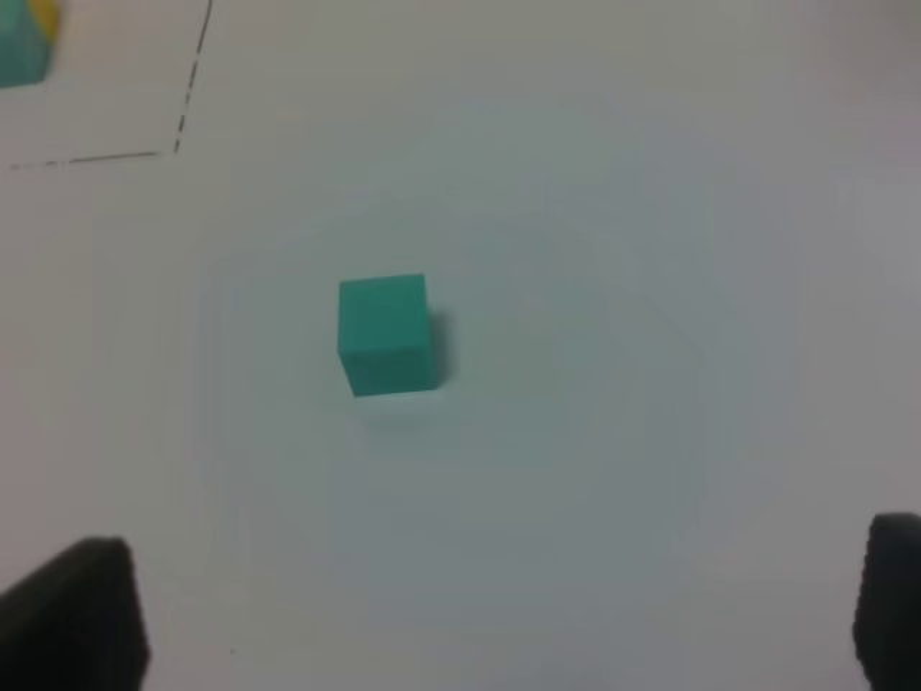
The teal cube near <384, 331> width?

1.6 inches

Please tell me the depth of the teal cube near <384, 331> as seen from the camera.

15.3 inches

